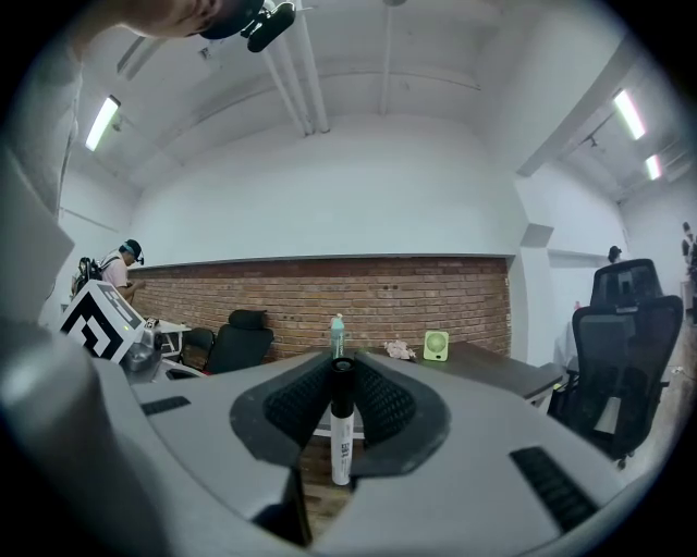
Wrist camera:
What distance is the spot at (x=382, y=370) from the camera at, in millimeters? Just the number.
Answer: 84
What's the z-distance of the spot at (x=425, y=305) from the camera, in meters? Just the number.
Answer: 1.164
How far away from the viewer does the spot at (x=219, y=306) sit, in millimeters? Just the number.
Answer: 1311
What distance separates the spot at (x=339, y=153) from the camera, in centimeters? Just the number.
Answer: 129.1
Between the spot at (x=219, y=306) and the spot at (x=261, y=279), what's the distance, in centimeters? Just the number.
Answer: 54.4
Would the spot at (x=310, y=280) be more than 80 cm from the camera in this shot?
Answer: Yes
